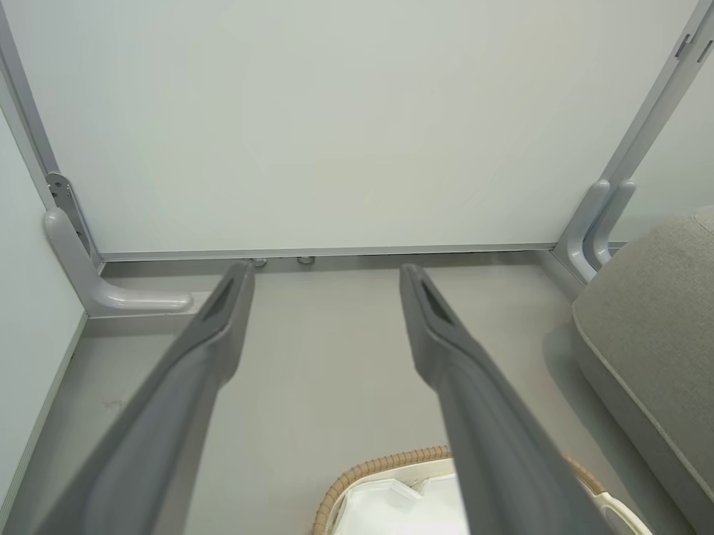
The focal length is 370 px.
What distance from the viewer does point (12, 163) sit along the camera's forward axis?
0.333 m

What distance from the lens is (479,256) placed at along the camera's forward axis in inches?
35.05

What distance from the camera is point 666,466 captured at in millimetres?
485

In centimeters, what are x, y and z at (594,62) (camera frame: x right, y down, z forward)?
(36.7, -31.7, 57.3)

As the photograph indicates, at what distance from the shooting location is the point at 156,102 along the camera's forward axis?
45.3cm

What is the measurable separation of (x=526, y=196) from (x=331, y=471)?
59.8 cm

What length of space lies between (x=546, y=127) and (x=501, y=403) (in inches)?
27.07

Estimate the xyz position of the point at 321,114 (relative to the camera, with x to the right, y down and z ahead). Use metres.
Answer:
(-0.051, -0.227, 0.522)

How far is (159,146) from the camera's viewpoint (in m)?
0.492

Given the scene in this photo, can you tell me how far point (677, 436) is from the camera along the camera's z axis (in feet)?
1.506

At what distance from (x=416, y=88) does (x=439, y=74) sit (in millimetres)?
38

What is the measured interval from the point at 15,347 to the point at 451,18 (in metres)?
0.660

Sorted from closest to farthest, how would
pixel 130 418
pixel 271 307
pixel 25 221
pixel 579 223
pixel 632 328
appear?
pixel 130 418 < pixel 25 221 < pixel 632 328 < pixel 271 307 < pixel 579 223

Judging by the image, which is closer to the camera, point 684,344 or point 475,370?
point 475,370

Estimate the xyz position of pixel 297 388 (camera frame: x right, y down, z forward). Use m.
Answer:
(-0.093, 0.187, 0.561)

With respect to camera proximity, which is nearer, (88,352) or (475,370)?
(475,370)

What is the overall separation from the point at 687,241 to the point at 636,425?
254 mm

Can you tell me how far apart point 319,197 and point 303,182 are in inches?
1.58

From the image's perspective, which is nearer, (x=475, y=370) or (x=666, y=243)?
(x=475, y=370)

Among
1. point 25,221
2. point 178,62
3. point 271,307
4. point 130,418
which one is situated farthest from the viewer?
point 271,307

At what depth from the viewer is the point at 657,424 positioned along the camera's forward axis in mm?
484

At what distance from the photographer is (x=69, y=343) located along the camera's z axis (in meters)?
0.450

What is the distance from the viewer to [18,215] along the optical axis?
34.5cm
